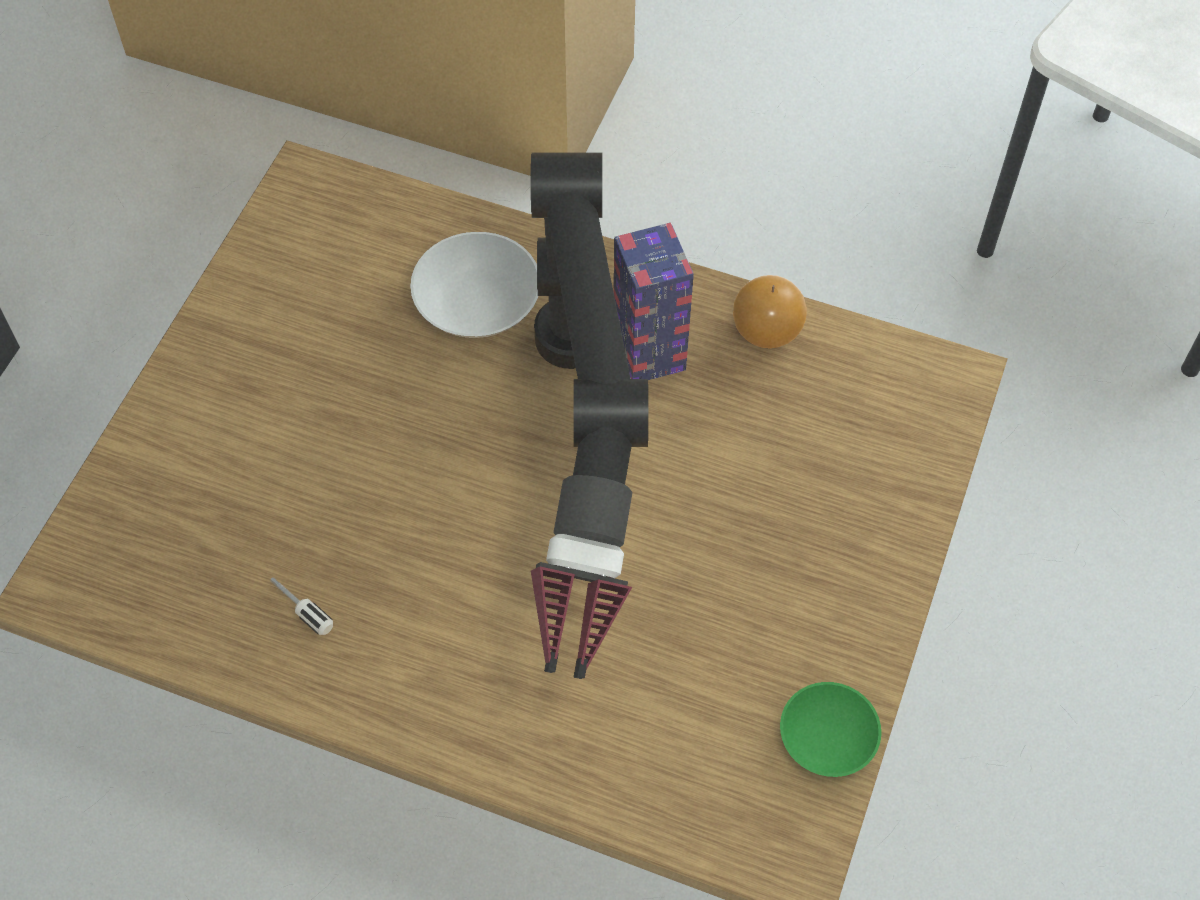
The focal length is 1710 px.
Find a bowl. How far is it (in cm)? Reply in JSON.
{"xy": [830, 729], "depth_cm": 172.8}
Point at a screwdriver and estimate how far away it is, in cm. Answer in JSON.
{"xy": [308, 612], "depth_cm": 177.7}
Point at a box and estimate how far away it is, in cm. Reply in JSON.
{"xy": [653, 300], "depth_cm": 182.1}
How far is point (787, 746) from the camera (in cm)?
169.7
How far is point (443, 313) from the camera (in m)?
1.993
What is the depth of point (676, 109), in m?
2.993
